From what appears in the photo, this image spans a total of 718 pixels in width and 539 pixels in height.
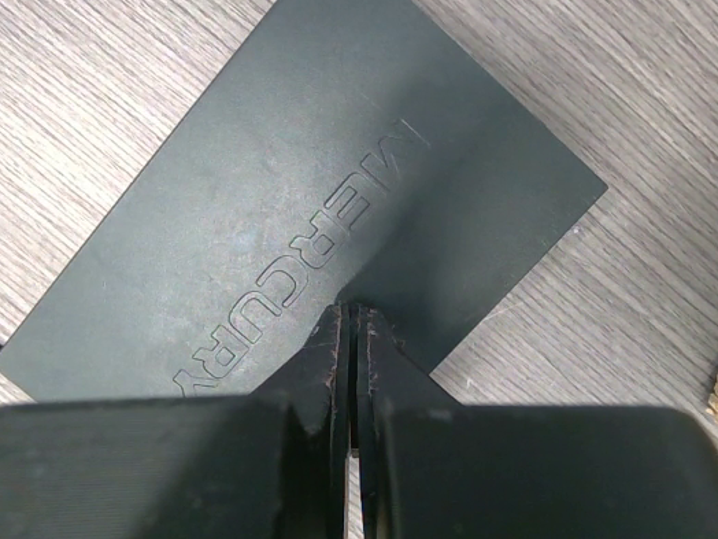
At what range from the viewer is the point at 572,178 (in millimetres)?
143

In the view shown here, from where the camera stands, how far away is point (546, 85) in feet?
0.54

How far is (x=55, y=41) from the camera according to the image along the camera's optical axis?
0.17 metres

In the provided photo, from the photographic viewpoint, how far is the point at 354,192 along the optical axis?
147mm

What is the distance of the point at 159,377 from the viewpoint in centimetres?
15.9

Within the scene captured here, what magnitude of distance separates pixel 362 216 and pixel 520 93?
6.5cm

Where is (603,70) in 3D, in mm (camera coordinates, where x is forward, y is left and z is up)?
(161, -75, 61)

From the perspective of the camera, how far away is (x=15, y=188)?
6.94 inches

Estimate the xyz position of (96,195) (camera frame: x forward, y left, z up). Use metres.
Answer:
(0.176, 0.086, 0.024)

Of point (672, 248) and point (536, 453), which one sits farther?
point (672, 248)

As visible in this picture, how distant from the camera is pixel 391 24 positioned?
13.9cm

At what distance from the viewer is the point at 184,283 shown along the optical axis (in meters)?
0.15

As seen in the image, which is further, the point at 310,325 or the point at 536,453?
the point at 310,325

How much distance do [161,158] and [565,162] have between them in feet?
0.36

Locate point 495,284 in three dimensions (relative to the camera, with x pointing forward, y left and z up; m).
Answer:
(0.149, -0.038, -0.004)

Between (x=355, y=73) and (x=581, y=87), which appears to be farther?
(x=581, y=87)

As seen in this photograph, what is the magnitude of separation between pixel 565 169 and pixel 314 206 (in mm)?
69

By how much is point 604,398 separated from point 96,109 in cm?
19.2

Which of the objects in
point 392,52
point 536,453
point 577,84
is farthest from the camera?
point 577,84

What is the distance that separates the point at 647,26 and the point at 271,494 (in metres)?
0.18

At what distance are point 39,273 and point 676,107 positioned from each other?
0.699 feet

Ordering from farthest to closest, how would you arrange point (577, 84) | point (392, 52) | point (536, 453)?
point (577, 84) → point (392, 52) → point (536, 453)

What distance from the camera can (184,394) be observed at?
0.522ft
